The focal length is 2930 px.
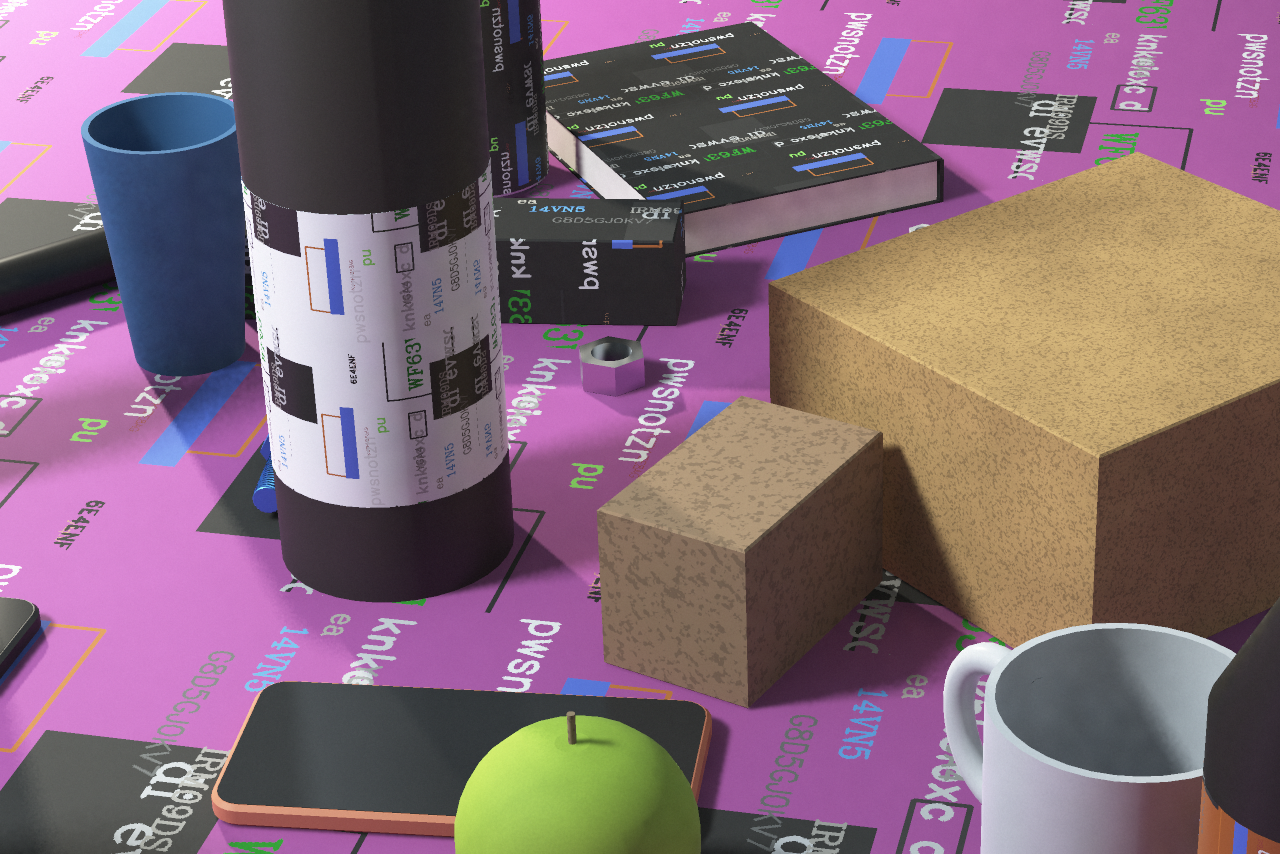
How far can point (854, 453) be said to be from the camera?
102.7cm

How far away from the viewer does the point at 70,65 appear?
1.567 meters

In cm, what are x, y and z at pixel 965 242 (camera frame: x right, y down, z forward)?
(12.3, -7.0, 110.6)

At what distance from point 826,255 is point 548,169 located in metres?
0.161

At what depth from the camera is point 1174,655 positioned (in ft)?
2.877

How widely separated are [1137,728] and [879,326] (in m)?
0.209

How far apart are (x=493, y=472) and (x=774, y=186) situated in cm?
31.4

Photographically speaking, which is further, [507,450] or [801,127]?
[801,127]

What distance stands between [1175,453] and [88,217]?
0.611 m

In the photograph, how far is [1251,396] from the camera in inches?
39.08

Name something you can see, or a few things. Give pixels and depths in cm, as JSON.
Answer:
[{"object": "book", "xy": [731, 137], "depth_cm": 138.8}]

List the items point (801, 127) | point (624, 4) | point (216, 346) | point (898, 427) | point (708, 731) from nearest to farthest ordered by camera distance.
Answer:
point (708, 731) < point (898, 427) < point (216, 346) < point (801, 127) < point (624, 4)

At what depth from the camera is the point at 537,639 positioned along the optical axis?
104.5 centimetres

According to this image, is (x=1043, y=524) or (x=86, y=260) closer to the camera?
(x=1043, y=524)

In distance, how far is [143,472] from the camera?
1165 mm

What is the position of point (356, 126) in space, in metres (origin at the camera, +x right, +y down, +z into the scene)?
(-0.095, -0.101, 0.982)

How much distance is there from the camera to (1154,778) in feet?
2.656

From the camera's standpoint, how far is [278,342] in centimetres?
103.7
